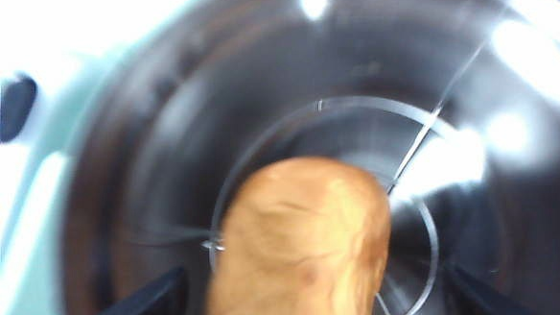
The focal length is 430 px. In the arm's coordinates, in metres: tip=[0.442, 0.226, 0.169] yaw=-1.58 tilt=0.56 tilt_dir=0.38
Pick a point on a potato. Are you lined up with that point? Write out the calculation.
Potato: pixel (298, 283)
Going straight down, the gripper lands at: (318, 280)
Error right in the image ~ -0.003 m
Error up in the image ~ 0.000 m
Image right, in the arm's axes = (cos(yaw), sin(yaw)) = (cos(-1.58), sin(-1.58)) = (-0.009, -1.000)
Image up, in the arm's axes = (-sin(yaw), cos(yaw)) = (1.000, -0.009)
Move = error right * image right + error up * image up = -0.003 * (-0.009, -1.000) + 0.000 * (1.000, -0.009) = (0.000, 0.003) m
Goal = tip + move = (0.442, 0.226) + (0.000, 0.003) = (0.442, 0.229) m
Length of the move = sqrt(0.000**2 + 0.003**2) = 0.003 m
Lined up (within 0.02 m)? 0.003 < 0.02, so yes
